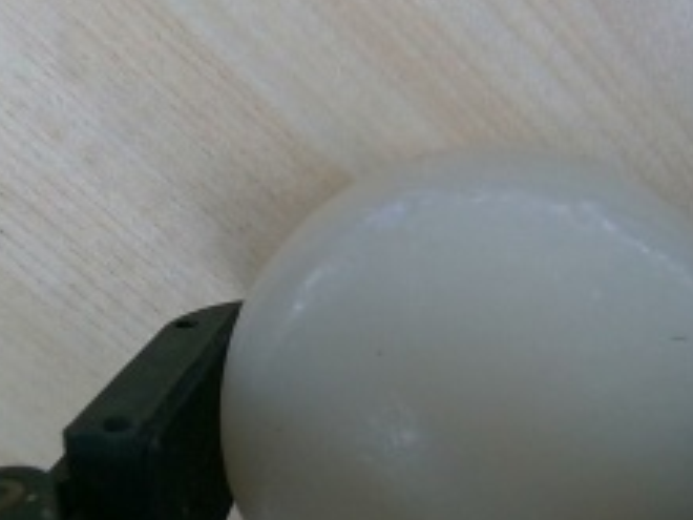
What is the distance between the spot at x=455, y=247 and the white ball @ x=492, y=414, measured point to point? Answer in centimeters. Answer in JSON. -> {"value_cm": 1.9}
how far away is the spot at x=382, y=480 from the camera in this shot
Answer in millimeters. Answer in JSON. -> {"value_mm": 75}
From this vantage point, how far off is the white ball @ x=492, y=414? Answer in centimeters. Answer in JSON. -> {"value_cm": 7.2}
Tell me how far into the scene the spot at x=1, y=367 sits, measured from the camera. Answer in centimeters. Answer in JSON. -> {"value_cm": 13.1}
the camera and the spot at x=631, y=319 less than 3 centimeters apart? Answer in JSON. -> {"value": false}
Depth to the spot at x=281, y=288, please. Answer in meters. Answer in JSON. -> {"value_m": 0.076}
